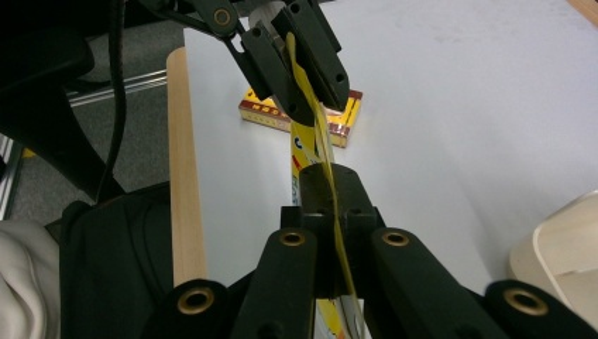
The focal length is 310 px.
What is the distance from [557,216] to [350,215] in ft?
0.673

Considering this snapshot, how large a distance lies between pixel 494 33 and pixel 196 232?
1.382 ft

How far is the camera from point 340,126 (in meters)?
0.303

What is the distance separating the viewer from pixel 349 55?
381 millimetres

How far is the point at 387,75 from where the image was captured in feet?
1.183

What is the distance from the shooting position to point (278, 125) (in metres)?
0.324

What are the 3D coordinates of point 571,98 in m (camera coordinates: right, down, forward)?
(0.292, -0.076, 0.324)

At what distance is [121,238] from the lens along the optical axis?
38.3 centimetres

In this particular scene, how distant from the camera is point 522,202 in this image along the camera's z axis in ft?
0.899

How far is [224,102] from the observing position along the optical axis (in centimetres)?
36.0

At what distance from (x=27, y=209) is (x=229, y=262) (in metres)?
1.196

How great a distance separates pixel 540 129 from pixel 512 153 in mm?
45

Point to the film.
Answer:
(310,144)

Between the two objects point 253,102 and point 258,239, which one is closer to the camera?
point 258,239

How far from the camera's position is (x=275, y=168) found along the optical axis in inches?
12.27

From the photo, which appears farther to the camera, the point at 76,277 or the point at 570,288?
the point at 76,277

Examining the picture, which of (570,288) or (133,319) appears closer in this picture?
(570,288)

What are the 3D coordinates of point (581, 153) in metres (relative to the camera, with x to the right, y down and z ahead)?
(0.273, -0.015, 0.292)
